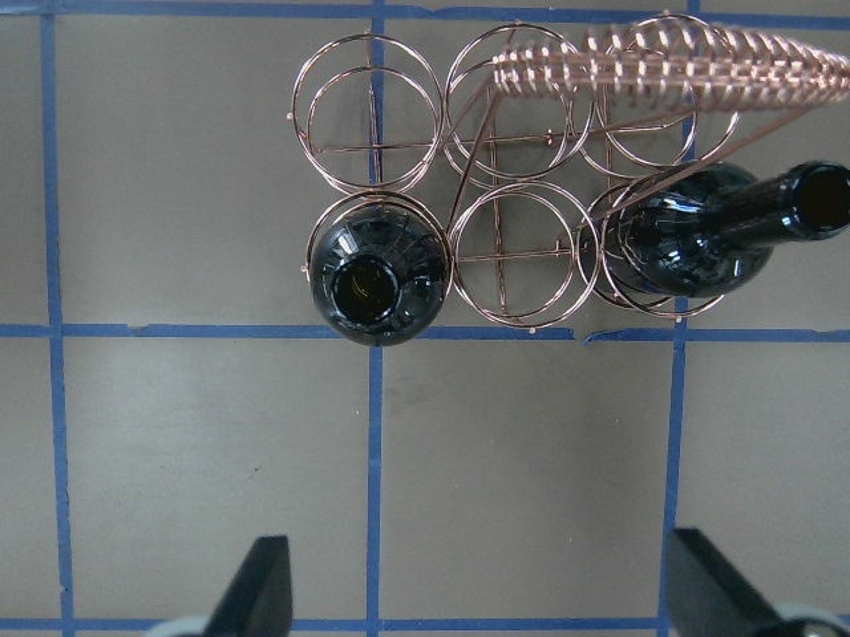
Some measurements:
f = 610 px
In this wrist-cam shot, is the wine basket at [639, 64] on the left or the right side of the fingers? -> Pretty sure it's right.
